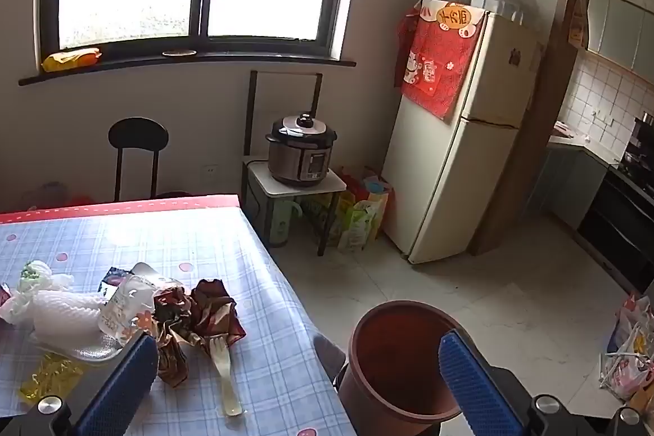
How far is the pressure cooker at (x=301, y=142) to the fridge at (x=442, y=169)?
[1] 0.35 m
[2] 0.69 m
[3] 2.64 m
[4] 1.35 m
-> [2]
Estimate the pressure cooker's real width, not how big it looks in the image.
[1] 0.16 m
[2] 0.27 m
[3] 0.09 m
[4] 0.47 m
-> [2]
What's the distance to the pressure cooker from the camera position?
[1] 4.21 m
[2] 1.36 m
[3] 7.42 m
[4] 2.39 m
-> [2]
